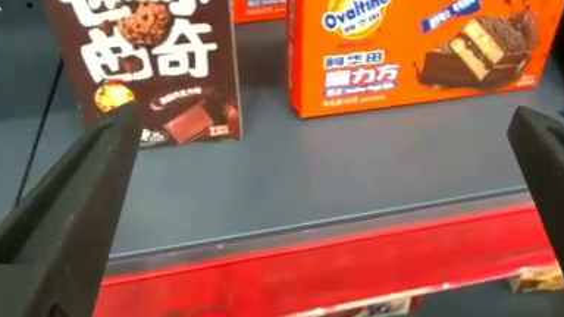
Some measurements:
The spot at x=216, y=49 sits 0.251 metres from the camera.
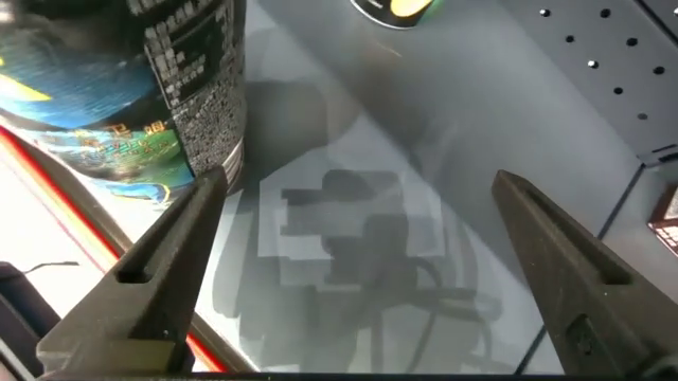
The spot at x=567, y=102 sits 0.272 metres from the camera.
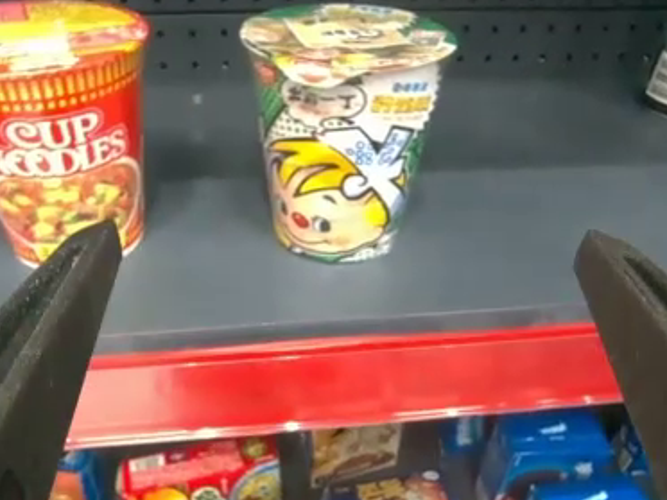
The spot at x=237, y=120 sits 0.421 metres from the camera.
